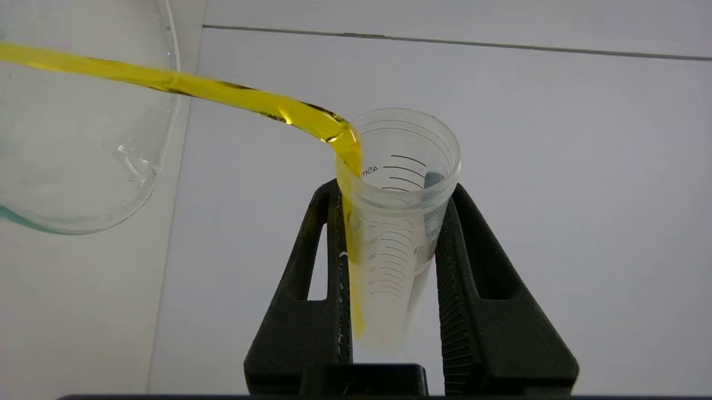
- camera to pixel <61, 223> distance pls
- About 8.1 inches
- Going by depth from the camera, is pixel <237, 211> the nearer one relative to pixel <688, 19>?
- Yes
- Now determine: pixel <603, 320> or pixel <648, 55>, which is farther from the camera?
- Pixel <648, 55>
- Give an estimate of the distance between pixel <648, 55> and pixel <237, 211>.
- About 18.4 inches
- How far is pixel <524, 204> from me, looking through this camera?
- About 14.1 inches
- How far does pixel <603, 320> sit from pixel <61, 223>?
- About 17.1 inches
- From where this photo was taken, how far away is pixel <200, 306>?
- About 12.9 inches
